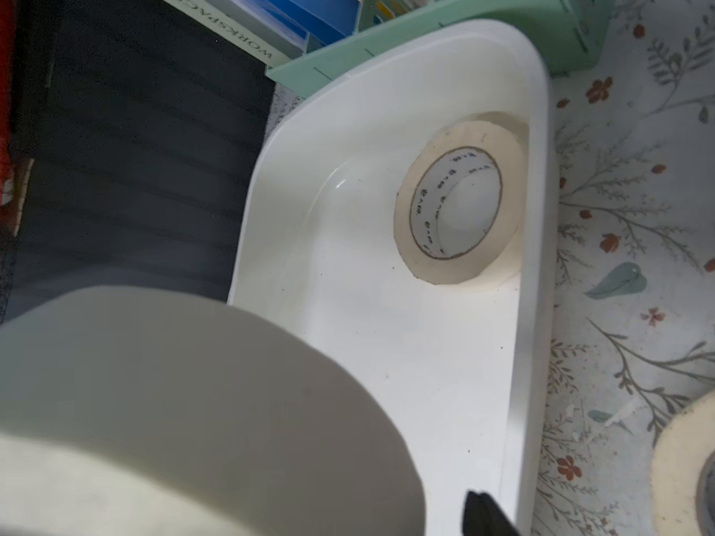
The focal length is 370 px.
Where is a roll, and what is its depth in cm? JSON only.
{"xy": [462, 192], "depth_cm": 32.2}
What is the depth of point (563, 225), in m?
0.259
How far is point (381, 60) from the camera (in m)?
0.293
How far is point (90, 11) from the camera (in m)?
0.438
